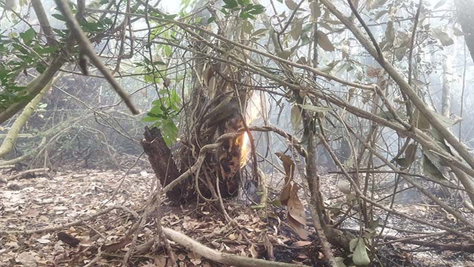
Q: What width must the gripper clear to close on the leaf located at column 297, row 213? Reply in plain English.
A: Close to 0.07 m.
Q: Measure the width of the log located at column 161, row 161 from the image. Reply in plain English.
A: Approximately 0.12 m.
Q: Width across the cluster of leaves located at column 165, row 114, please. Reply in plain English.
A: Just about 0.19 m.
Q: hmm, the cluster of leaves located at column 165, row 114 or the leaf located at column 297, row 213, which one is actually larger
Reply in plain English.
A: bigger is the cluster of leaves
